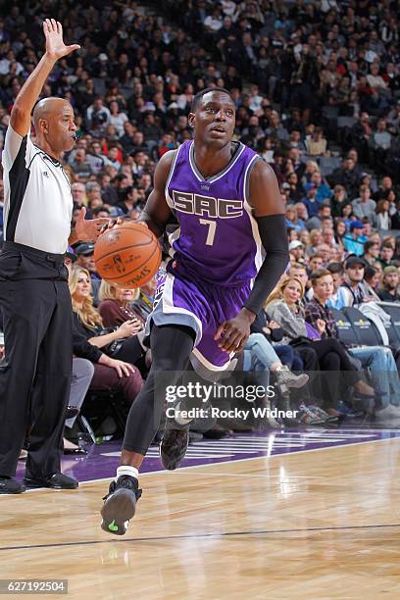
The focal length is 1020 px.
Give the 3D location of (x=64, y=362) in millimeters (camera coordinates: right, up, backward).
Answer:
(-699, -320, -5246)

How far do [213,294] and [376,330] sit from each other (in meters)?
6.40

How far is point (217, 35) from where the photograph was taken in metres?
20.1

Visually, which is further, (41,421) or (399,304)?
(399,304)

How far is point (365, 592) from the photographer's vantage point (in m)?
2.96

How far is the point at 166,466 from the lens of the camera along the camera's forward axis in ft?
15.6

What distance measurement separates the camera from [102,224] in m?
5.34

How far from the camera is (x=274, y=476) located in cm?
571

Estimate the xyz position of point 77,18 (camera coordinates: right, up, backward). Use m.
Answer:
(-2.16, 5.00, -18.08)

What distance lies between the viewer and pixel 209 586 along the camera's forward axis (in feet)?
10.0

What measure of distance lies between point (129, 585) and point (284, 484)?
2.43 metres

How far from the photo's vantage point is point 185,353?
4.14 meters

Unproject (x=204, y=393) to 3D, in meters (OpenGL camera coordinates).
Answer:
(0.04, -0.74, -8.09)

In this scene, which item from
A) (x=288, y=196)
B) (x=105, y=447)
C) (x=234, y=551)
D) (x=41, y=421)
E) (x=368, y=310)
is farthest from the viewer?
(x=288, y=196)

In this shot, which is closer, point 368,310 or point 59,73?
point 368,310

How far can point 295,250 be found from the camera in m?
11.2

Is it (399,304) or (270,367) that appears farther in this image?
(399,304)

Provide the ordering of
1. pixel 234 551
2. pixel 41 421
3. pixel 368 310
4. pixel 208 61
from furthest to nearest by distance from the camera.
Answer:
pixel 208 61 > pixel 368 310 > pixel 41 421 > pixel 234 551

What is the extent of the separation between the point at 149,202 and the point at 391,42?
725 inches

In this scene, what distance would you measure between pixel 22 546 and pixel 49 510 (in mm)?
853

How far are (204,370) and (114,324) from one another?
328 cm

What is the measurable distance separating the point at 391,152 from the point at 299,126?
1756 mm

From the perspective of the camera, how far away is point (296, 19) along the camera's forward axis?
21.5 metres
